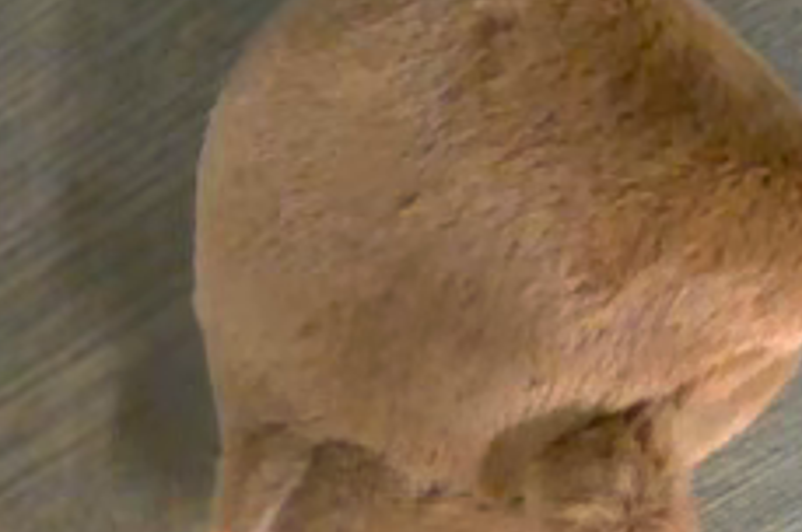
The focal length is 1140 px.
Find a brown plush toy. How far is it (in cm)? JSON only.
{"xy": [541, 232], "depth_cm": 13.4}
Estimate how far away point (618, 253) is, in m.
0.131
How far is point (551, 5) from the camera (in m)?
0.140
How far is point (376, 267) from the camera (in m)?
0.146
